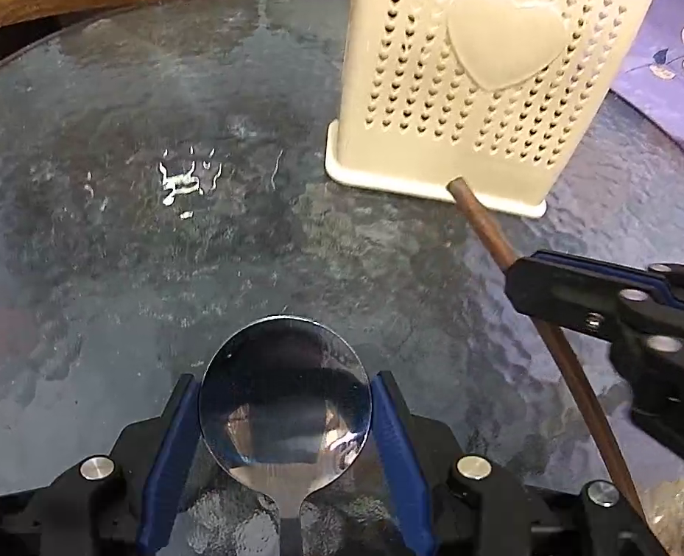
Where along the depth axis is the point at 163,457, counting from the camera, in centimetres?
8.0 centimetres

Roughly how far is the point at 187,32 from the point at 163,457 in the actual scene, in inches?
15.6 inches

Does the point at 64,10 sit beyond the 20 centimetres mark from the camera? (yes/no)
Yes

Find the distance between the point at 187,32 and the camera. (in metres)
0.357 metres

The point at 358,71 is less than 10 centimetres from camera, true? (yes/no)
No

